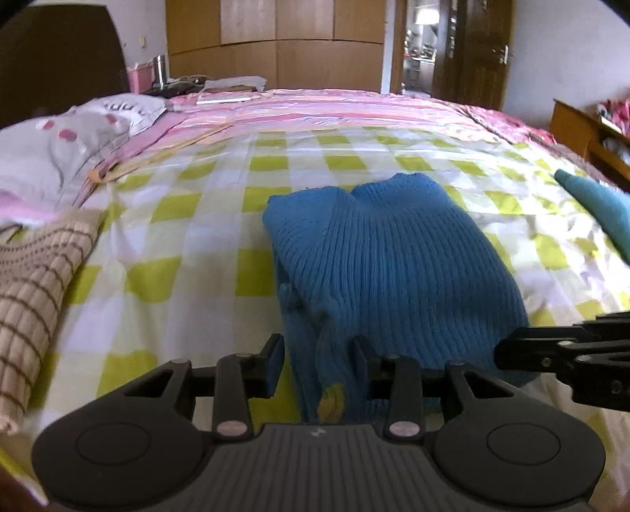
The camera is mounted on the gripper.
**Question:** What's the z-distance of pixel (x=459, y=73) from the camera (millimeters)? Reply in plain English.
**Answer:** Pixel (x=459, y=73) has a depth from the camera of 2363 mm.

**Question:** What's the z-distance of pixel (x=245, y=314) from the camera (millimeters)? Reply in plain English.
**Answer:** Pixel (x=245, y=314) has a depth from the camera of 209 mm.

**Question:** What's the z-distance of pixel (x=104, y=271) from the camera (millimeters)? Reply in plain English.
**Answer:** Pixel (x=104, y=271) has a depth from the camera of 239 mm.

